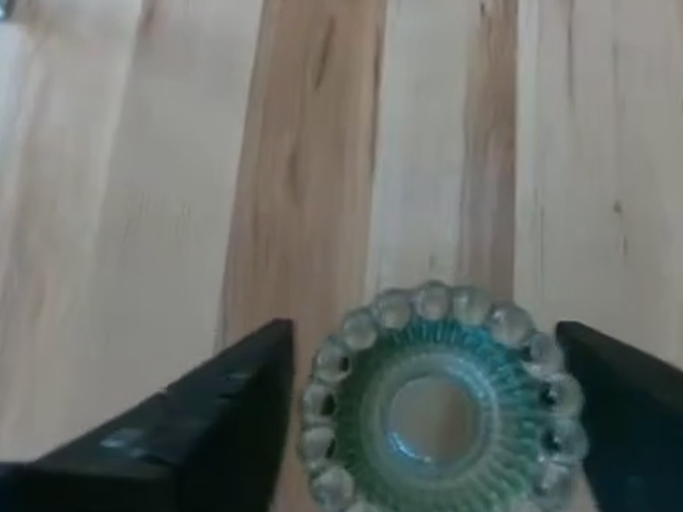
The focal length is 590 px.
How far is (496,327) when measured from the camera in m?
0.099

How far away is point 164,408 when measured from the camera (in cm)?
7.3

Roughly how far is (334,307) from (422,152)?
0.056 meters

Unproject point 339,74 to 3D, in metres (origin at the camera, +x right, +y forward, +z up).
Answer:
(0.000, 0.195, 0.060)

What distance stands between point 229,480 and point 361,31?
0.537ft

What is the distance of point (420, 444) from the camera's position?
0.101m

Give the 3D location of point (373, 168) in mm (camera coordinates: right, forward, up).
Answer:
(10, 185, 28)

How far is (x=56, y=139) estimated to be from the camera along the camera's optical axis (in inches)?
7.98

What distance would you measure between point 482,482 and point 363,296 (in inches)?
3.33

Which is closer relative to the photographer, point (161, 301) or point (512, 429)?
point (512, 429)

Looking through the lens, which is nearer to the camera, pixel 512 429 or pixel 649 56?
pixel 512 429

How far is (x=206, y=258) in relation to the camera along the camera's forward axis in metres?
0.185

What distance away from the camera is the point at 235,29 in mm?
205

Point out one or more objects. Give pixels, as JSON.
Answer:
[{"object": "green glass holder", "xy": [437, 424]}]

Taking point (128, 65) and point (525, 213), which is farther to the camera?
point (128, 65)

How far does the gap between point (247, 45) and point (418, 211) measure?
3.31 inches

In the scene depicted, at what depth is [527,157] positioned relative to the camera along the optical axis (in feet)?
0.589

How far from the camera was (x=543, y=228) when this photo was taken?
0.173m
